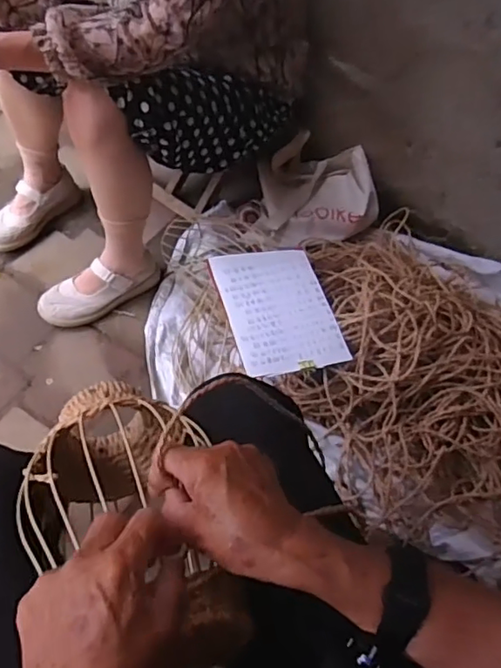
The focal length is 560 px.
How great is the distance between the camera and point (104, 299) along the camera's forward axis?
1.156 meters

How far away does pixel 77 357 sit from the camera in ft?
3.672

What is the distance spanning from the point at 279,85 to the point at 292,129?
226 mm

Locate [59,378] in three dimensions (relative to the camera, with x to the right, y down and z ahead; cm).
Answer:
(-36.0, 8.2, 108.1)

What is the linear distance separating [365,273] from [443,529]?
1.654 feet

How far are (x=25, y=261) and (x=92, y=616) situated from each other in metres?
1.073

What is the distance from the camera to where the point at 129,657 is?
12.20 inches

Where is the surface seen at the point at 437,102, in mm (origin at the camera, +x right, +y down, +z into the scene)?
(387, -479, 1113)

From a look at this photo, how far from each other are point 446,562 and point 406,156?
33.41 inches

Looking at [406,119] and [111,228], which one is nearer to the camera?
[111,228]

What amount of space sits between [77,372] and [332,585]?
32.86 inches

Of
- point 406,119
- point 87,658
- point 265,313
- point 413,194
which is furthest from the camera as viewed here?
point 413,194

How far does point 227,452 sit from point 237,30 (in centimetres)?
81.0

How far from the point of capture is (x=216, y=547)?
1.218 feet

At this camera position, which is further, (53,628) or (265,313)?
(265,313)

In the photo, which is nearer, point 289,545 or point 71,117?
point 289,545

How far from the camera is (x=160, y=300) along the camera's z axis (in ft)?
3.935

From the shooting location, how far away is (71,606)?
319 mm

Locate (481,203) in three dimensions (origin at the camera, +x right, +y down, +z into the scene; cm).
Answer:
(52.0, -29.5, 121.7)

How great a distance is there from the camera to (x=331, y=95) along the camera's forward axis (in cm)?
121.3

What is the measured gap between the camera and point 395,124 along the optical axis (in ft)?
3.946

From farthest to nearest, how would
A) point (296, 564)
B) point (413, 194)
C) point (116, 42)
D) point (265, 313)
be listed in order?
1. point (413, 194)
2. point (265, 313)
3. point (116, 42)
4. point (296, 564)

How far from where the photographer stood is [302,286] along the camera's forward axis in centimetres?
103.1
